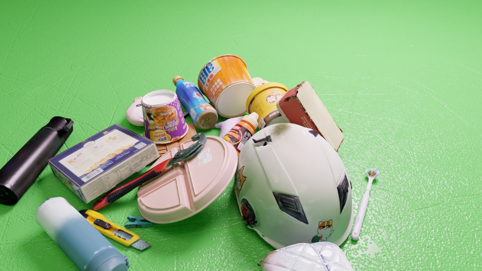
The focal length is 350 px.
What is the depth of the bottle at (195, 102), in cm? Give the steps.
Edge pixels: (174, 76), (212, 126)
Physical span: about 17.3 cm
Span in pixels = sqrt((212 - 174)^2 + (126 - 76)^2) = 63 px
Depth = focal length * physical span / span in pixels = 350 * 17.3 / 63 = 96.1 cm
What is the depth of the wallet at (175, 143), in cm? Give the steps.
Edge pixels: (158, 152), (195, 128)
Physical span: about 10.7 cm
Span in pixels = sqrt((195 - 158)^2 + (152 - 128)^2) = 44 px
Depth = focal length * physical span / span in pixels = 350 * 10.7 / 44 = 85.1 cm
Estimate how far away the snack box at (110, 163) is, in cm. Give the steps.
Edge pixels: (65, 185), (146, 137)
Physical span: about 20.9 cm
Span in pixels = sqrt((146 - 65)^2 + (185 - 137)^2) = 94 px
Depth = focal length * physical span / span in pixels = 350 * 20.9 / 94 = 77.8 cm
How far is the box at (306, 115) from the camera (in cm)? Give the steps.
Edge pixels: (293, 87), (336, 151)
Physical span: about 17.3 cm
Span in pixels = sqrt((336 - 293)^2 + (151 - 87)^2) = 77 px
Depth = focal length * physical span / span in pixels = 350 * 17.3 / 77 = 78.6 cm
